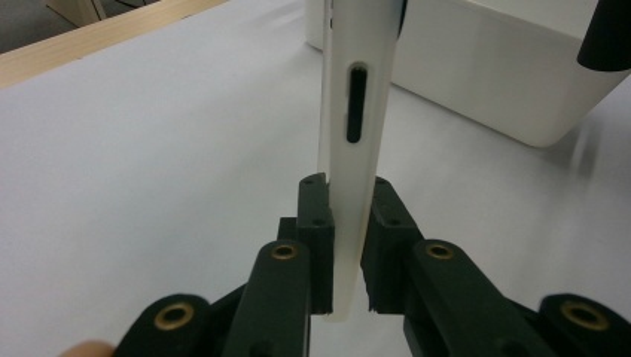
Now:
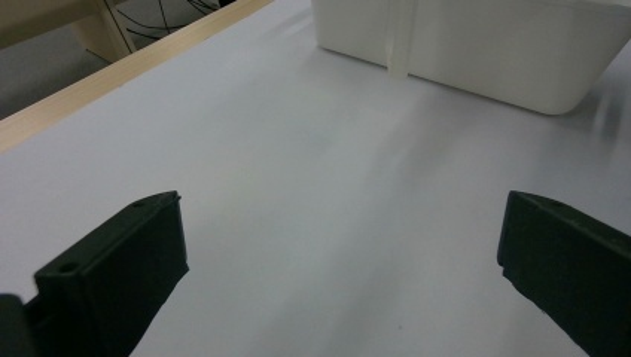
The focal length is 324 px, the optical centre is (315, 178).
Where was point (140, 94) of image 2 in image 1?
[105, 70]
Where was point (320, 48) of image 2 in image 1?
[308, 45]
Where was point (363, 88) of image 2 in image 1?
hidden
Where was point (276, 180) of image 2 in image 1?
[251, 186]
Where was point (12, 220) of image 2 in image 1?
out of view
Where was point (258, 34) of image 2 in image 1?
[244, 21]
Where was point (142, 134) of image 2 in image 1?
[102, 117]
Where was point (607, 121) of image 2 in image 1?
[584, 157]
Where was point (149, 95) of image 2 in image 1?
[115, 73]
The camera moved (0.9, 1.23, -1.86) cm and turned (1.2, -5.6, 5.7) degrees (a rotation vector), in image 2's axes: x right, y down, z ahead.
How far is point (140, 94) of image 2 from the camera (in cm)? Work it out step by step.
Same point in image 1: (105, 70)
Lens distortion: small
Corrected for the turn = (105, 70) rotated by (-1.2, 5.6, -5.7) degrees = (140, 102)
Disparity in y = 102 − 94 = 8 px, too small to triangulate
Estimated depth ≈ 33.7 cm
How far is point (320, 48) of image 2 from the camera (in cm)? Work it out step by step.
Same point in image 1: (308, 45)
Lens distortion: small
Corrected for the turn = (308, 45) rotated by (-1.2, 5.6, -5.7) degrees = (327, 53)
Disparity in x = 327 − 320 = 7 px, too small to triangulate
Estimated depth ≈ 38.9 cm
